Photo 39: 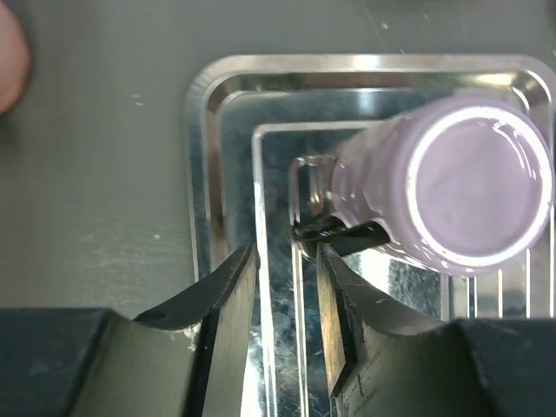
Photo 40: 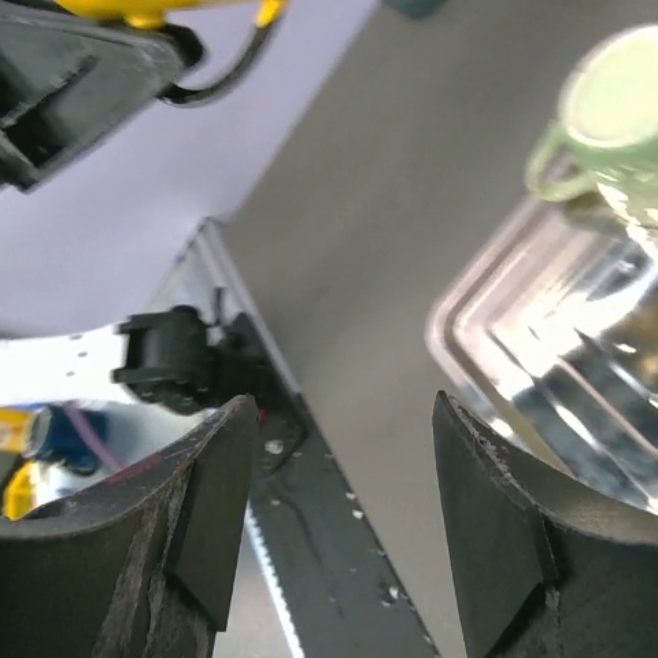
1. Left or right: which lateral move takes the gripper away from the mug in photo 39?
left
